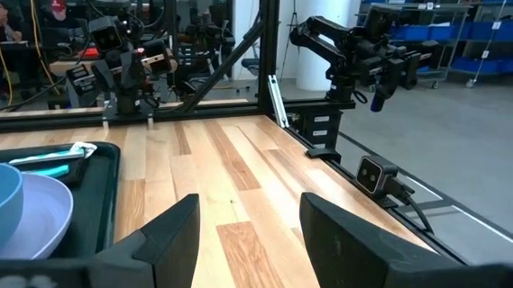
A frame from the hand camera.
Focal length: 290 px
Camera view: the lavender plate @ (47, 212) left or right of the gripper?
Left.

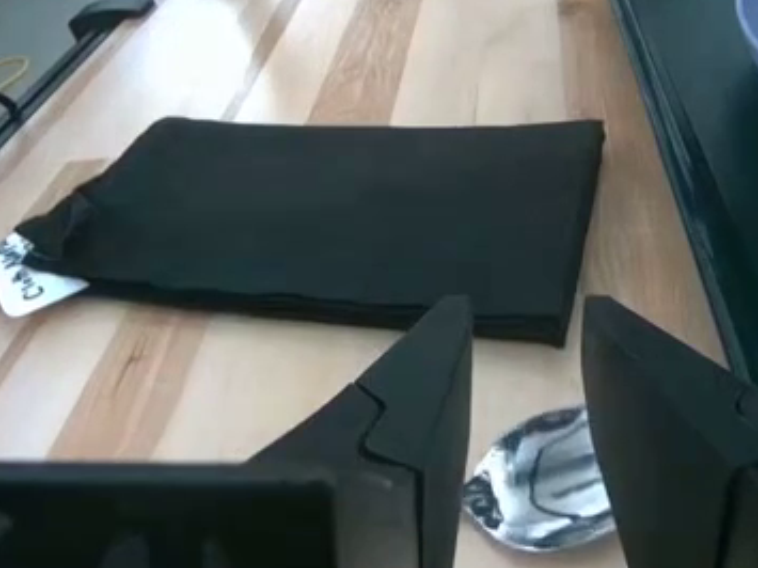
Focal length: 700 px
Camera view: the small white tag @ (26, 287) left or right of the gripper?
Left.

